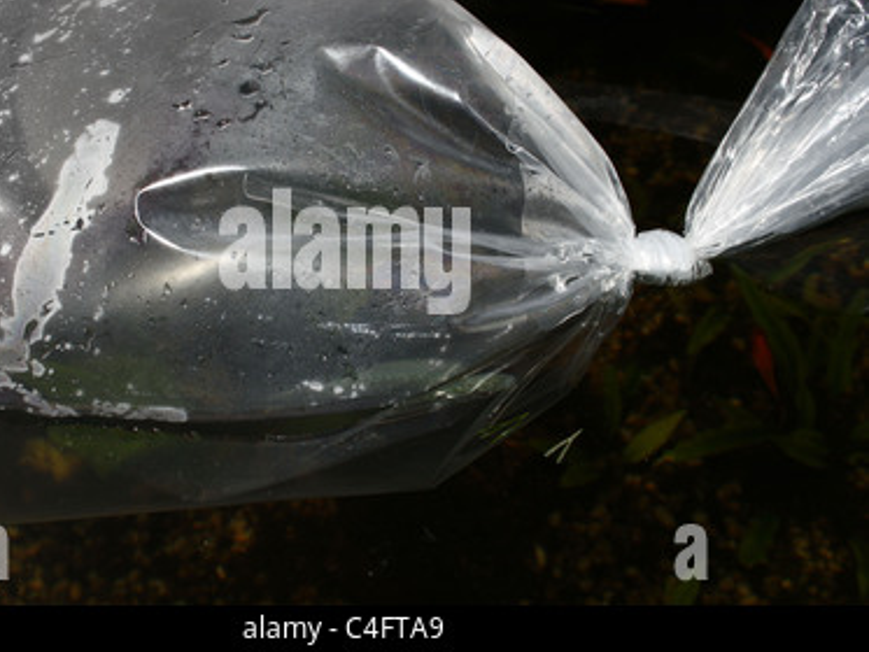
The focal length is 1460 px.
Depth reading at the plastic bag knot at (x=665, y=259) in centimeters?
52.5 centimetres

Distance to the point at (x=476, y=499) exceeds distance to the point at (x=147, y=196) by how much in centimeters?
11.9 centimetres

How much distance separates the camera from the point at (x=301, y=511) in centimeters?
62.5 centimetres

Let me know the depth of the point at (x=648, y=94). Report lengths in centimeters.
69.0 centimetres

